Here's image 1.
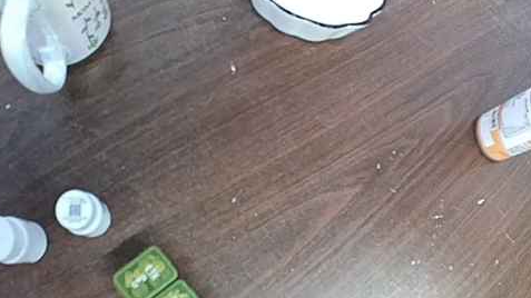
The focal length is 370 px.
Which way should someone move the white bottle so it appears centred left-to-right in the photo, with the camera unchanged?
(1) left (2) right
2
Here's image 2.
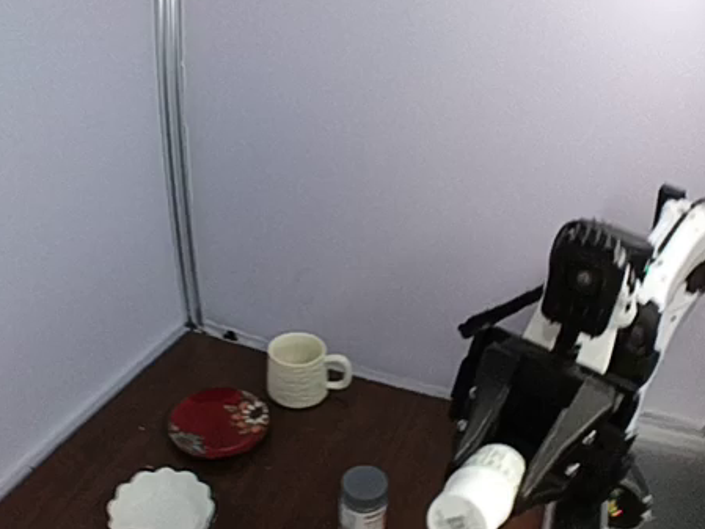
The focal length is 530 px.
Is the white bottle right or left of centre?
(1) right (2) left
1
